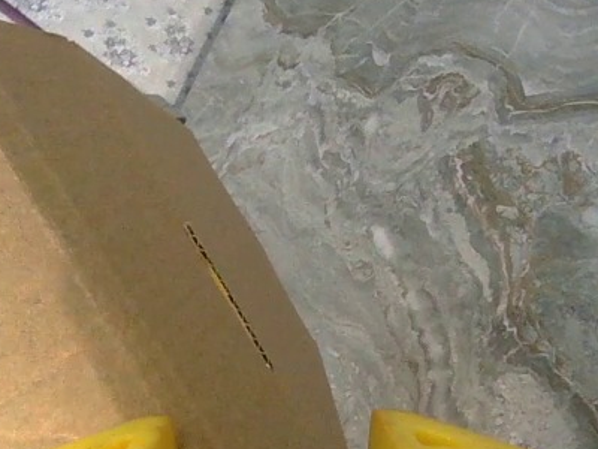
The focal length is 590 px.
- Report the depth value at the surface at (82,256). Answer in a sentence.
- Measured from the camera, the surface at (82,256) is 3.6 in away.
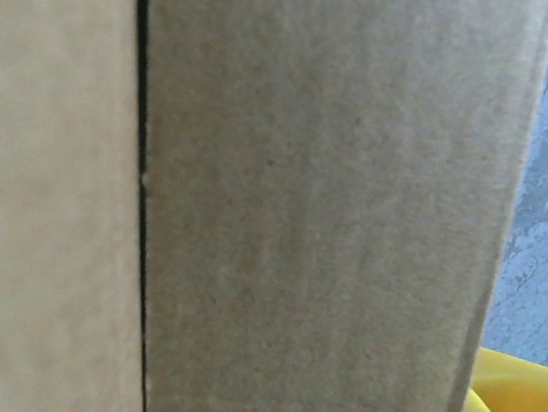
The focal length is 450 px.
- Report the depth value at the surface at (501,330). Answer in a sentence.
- Measured from the camera, the surface at (501,330) is 8.2 in away.
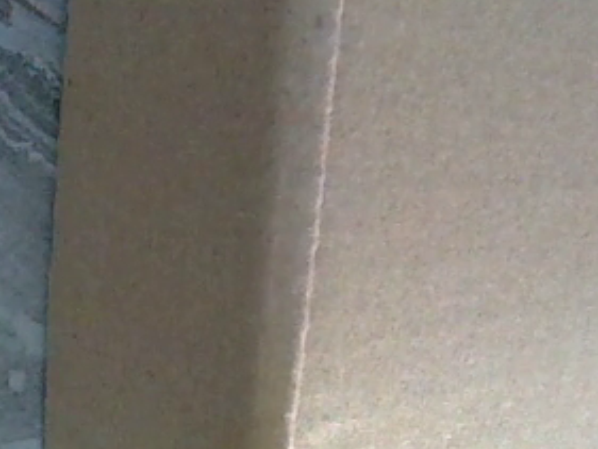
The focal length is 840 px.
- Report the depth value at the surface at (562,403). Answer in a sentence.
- Measured from the camera, the surface at (562,403) is 4.8 in away.
